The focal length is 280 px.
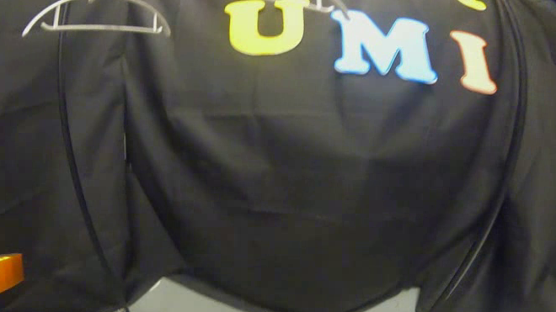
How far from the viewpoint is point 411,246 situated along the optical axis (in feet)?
3.190

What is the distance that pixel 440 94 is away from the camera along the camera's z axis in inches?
31.20

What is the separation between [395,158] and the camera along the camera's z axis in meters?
0.846

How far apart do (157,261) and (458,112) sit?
152.9 cm

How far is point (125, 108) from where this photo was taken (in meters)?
0.996

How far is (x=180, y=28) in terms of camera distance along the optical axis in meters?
0.928

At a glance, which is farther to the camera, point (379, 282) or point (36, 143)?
point (379, 282)

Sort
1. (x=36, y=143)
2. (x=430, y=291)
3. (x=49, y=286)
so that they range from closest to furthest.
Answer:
(x=36, y=143)
(x=49, y=286)
(x=430, y=291)

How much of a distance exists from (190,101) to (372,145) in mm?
655

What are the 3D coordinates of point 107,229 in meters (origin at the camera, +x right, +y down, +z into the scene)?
(-0.732, 0.324, 0.951)

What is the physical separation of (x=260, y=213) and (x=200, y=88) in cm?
56.8

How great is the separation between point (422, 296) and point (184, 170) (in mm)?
1460

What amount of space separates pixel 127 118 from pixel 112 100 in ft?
0.374

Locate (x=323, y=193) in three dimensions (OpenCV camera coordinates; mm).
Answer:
(158, 143, 909)

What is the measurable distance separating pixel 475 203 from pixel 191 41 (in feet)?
4.296

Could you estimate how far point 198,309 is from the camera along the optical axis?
111.6 centimetres

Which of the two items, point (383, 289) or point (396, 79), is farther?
point (383, 289)

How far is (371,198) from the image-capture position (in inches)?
34.86

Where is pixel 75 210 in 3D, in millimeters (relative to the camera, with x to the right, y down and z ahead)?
(-801, 202, 834)

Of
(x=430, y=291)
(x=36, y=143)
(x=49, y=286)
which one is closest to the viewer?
(x=36, y=143)

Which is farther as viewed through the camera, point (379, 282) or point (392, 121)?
point (379, 282)

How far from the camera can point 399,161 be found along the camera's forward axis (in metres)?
0.845

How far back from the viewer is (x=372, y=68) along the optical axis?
2.705 feet
